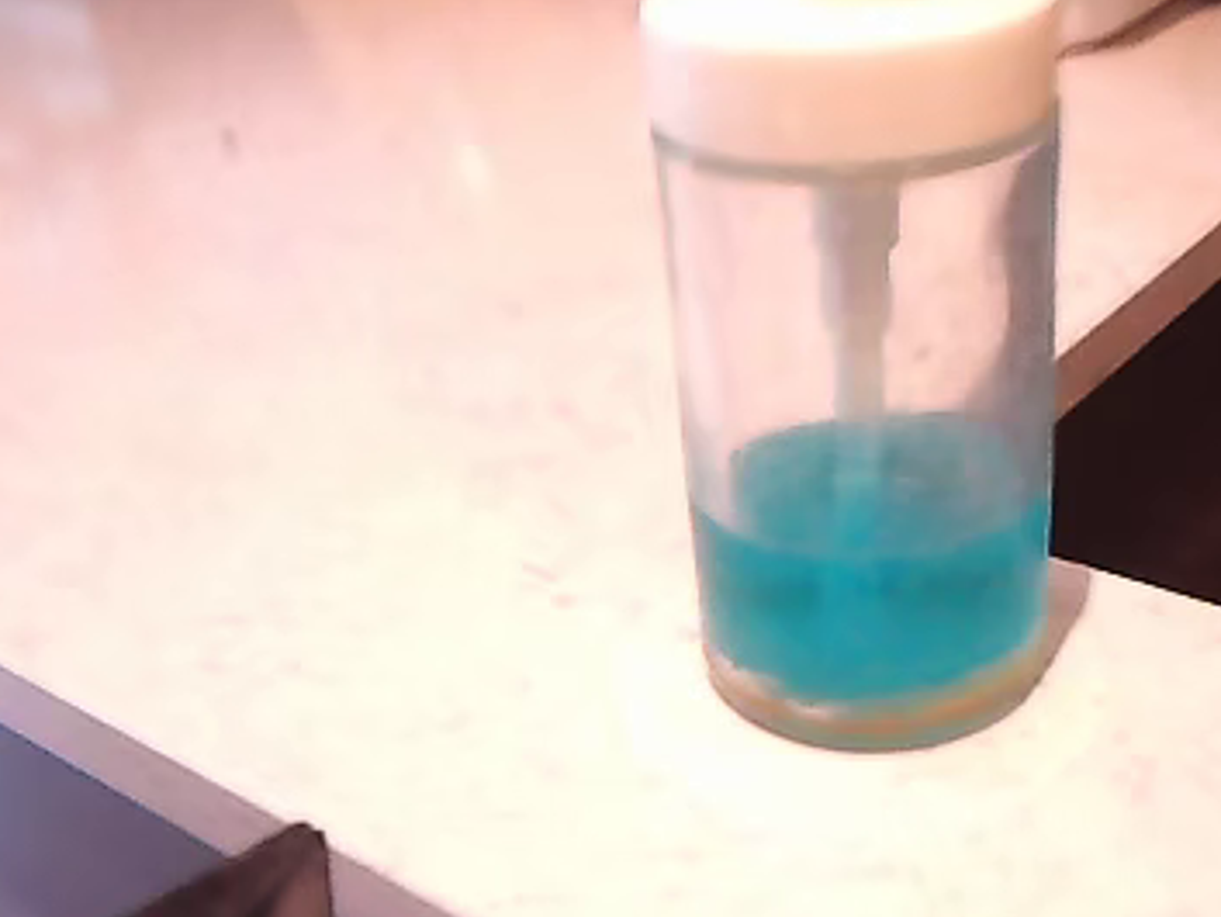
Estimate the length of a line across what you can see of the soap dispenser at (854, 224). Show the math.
Actual span ≈ 5.7 cm
Endpoints: (665, 224), (1053, 224)
Span in the image = 1053 - 665 = 388 px
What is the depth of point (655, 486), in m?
0.347
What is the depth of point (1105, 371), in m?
0.418
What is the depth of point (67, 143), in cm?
61.2
